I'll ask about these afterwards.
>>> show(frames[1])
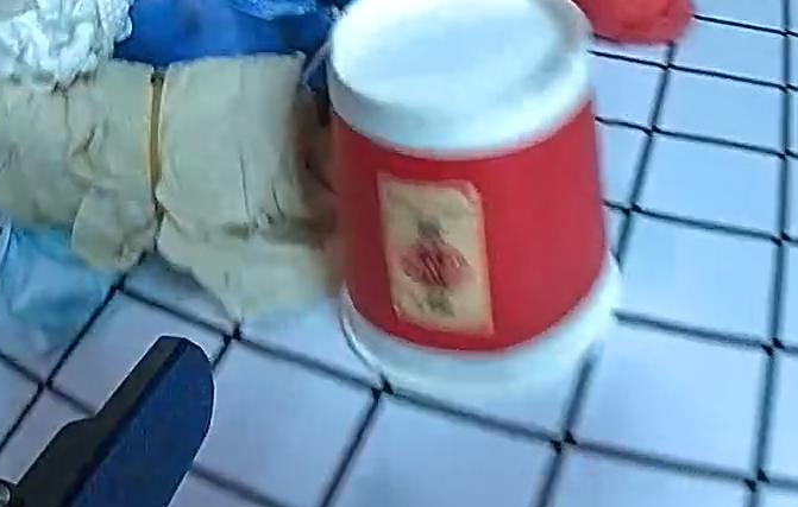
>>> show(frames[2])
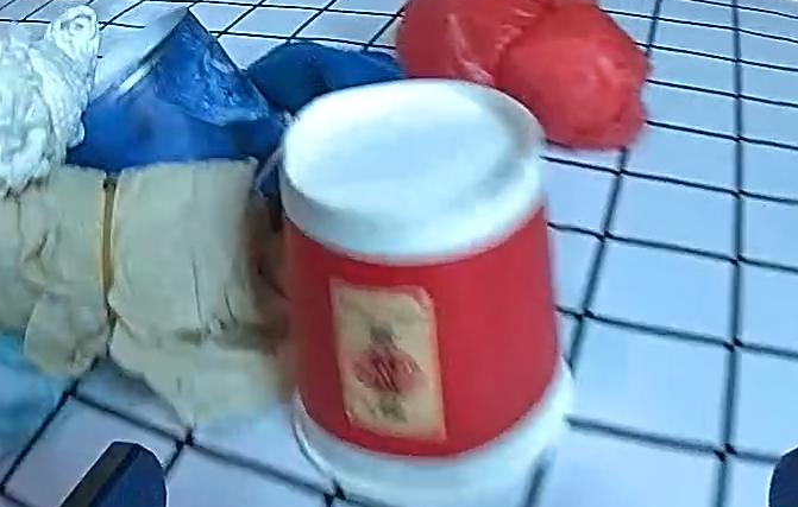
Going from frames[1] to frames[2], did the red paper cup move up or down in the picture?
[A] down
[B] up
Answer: A
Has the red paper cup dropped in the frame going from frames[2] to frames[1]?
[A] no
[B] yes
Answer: A
